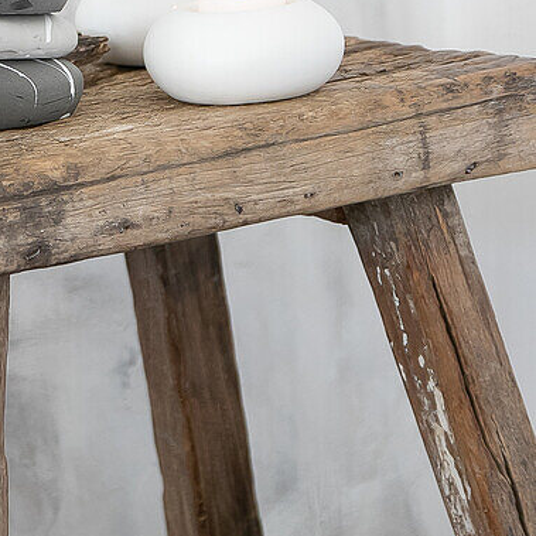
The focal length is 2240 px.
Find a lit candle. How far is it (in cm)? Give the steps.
Pixel: (243, 47)
Edges: (144, 54), (344, 37)
Size in pixels = √((344 − 144)² + (54 − 37)²) = 201 px
True size ≈ 10.2 cm
Depth = focal length × true size / size in pixels = 2240 × 10.2 / 201 = 113.7 cm
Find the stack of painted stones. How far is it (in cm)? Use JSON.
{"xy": [3, 19], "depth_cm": 112.6}
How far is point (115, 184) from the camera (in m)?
1.040
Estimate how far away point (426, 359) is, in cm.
120.5
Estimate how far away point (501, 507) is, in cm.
119.4
